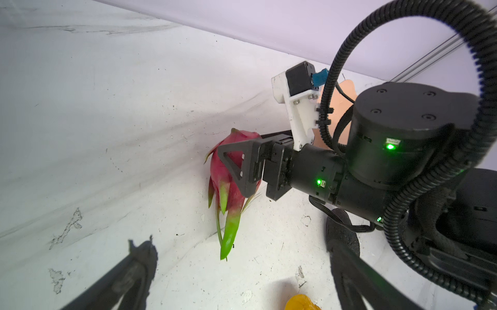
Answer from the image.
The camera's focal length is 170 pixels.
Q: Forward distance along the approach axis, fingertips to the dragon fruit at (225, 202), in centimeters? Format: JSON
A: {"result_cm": 12.1}
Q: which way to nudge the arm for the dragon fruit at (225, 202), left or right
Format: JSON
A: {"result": "left"}
